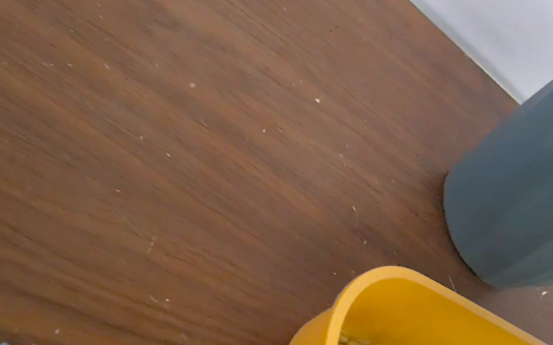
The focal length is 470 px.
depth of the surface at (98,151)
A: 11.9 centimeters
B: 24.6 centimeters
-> B: 24.6 centimeters
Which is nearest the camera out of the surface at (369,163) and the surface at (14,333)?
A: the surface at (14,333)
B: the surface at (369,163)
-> A: the surface at (14,333)
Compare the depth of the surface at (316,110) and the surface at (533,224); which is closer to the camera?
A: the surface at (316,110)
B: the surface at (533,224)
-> B: the surface at (533,224)
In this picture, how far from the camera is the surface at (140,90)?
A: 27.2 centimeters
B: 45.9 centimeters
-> A: 27.2 centimeters
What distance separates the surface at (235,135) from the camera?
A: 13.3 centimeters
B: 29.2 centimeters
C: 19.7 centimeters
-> B: 29.2 centimeters
